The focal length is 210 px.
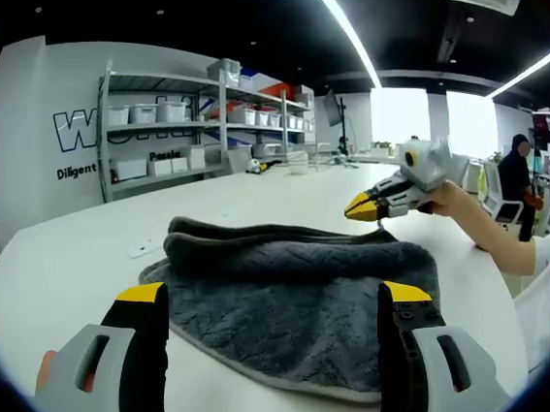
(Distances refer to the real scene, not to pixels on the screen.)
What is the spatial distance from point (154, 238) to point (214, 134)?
2945mm

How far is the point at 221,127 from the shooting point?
2327mm

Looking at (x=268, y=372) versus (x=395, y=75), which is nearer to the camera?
(x=268, y=372)

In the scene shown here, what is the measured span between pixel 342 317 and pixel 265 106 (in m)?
4.282

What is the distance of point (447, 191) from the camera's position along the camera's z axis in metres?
0.244

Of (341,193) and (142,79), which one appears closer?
(341,193)

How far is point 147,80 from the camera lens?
5.332 feet

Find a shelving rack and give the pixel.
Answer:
[200,129]

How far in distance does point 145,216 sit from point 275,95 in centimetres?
453.2

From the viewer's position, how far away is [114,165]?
164.7 cm

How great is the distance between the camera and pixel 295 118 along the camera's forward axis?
3909mm

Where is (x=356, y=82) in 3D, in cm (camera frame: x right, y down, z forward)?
(240.0, -355.2, 487.4)

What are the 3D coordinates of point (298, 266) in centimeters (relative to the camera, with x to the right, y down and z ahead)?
(2.5, 6.4, 21.1)

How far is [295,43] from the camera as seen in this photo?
8.969ft

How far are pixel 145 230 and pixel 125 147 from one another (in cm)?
223.4

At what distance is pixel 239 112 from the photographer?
2815 millimetres

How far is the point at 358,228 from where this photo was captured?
15.40 inches

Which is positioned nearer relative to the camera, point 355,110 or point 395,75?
point 395,75
